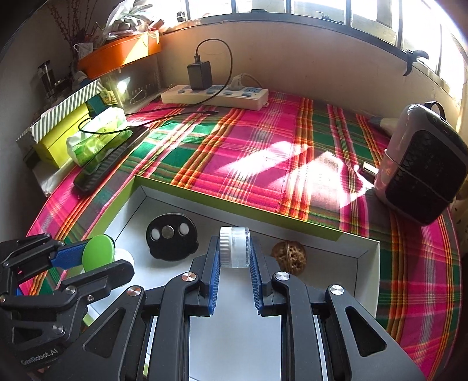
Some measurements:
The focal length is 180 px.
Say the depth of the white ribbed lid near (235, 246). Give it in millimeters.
103 mm
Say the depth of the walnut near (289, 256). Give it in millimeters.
123 mm
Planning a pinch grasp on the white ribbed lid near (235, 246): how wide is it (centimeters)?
1.9 cm
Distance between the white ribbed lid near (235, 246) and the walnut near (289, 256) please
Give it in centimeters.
4.7 cm
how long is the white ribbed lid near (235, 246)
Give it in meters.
0.026 m
